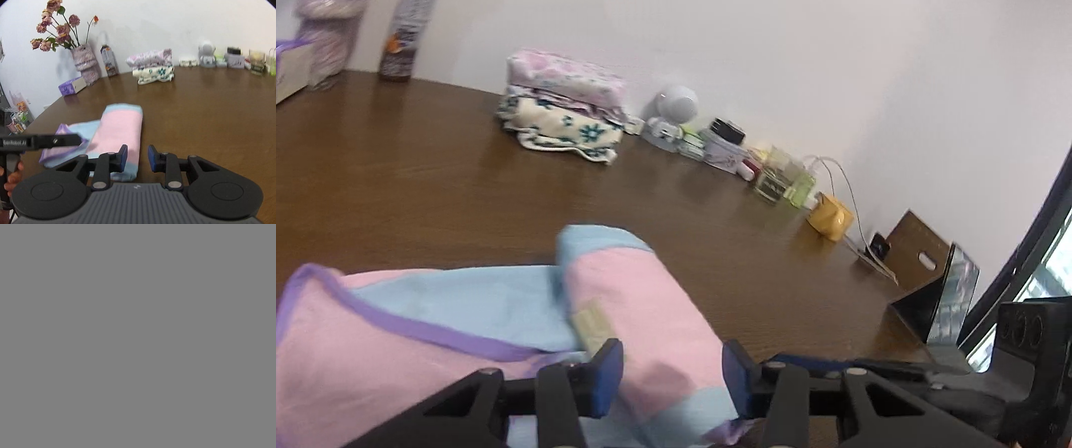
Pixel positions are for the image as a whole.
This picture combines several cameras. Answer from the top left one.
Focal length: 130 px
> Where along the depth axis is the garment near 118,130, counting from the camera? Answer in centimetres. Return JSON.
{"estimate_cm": 22.5}
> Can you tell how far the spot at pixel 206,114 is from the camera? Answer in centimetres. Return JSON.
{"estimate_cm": 25.8}
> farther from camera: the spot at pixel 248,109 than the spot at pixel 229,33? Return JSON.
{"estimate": false}
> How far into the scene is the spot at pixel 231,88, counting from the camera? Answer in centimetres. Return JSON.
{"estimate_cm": 32.0}
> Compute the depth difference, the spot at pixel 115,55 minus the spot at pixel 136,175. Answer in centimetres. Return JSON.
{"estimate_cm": 53.9}
